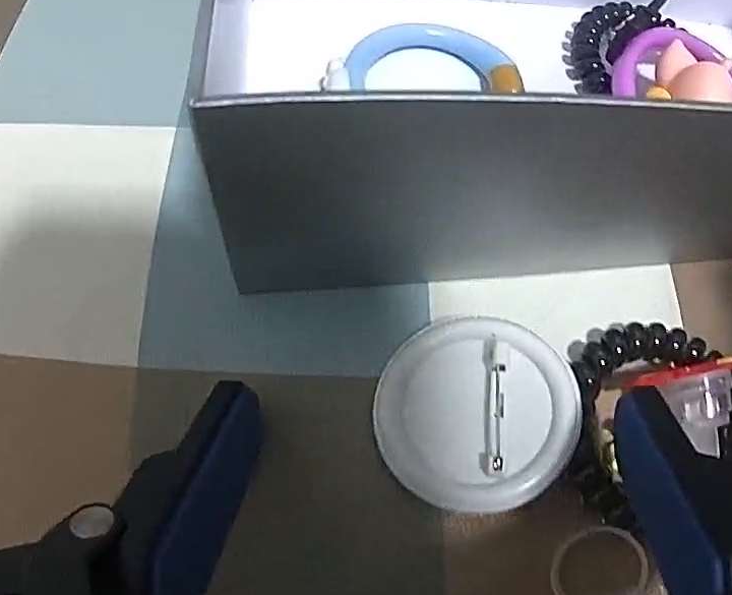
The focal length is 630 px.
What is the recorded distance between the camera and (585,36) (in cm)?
16.5

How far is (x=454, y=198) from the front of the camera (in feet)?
0.350

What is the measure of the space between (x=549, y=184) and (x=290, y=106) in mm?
49

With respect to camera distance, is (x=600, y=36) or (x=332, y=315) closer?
(x=332, y=315)

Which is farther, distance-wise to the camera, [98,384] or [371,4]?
[371,4]

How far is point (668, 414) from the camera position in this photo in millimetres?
95

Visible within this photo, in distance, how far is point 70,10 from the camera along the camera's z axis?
0.164 m

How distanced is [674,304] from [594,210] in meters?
0.046

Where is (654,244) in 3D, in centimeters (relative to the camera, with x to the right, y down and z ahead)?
(6.6, -1.1, 13.3)

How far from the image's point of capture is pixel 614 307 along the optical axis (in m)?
0.140

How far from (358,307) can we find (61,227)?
74mm

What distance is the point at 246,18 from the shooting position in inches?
6.02

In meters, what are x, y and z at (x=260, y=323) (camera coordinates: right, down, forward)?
(-0.023, 0.006, 0.133)

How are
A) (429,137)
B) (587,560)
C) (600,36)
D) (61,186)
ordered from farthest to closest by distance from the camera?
(600,36)
(61,186)
(587,560)
(429,137)

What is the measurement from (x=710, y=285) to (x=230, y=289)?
0.389 feet

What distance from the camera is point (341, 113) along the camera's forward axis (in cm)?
8.3

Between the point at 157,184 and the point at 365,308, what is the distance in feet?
0.193

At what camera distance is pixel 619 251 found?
0.443ft

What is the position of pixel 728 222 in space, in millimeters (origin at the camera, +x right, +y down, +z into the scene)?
(83, -16, 126)

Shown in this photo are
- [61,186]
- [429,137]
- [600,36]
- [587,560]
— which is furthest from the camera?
[600,36]

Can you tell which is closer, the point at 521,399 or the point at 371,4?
the point at 521,399

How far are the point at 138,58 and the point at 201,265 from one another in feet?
0.224

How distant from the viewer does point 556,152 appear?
95mm
